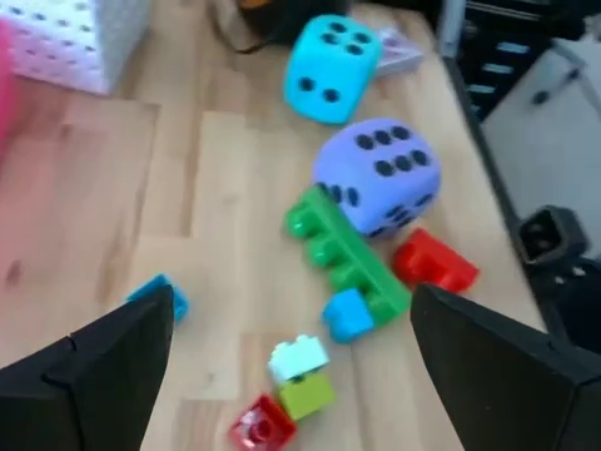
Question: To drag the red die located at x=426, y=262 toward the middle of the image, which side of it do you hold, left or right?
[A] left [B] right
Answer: A

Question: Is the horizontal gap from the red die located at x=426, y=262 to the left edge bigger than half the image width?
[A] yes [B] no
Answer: A

